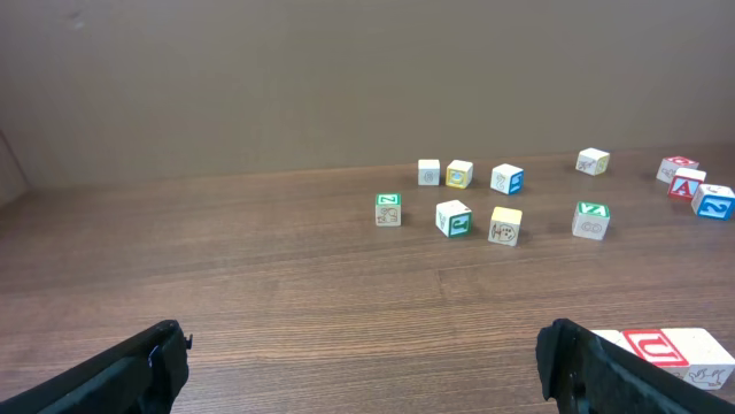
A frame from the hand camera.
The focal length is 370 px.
| width of the neighbour cube seen at (453, 212) in scene | 39 mm |
| estimated width of the pale cube seen at (503, 235) | 31 mm |
